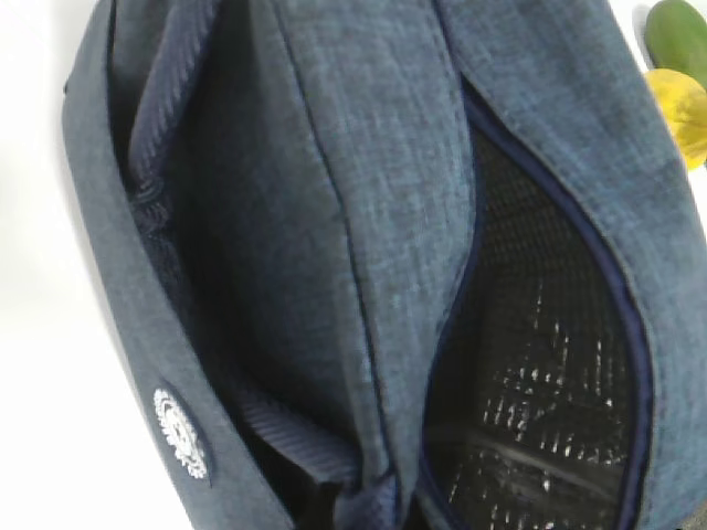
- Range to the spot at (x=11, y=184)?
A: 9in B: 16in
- A
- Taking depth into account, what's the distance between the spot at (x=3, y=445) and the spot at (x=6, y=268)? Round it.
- 3in
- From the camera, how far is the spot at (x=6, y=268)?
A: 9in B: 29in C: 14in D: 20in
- A
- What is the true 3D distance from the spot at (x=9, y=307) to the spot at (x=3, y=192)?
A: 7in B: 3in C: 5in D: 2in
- D
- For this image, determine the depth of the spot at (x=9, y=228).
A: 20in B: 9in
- B
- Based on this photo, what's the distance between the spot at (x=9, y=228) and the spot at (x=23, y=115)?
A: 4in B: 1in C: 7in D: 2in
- D
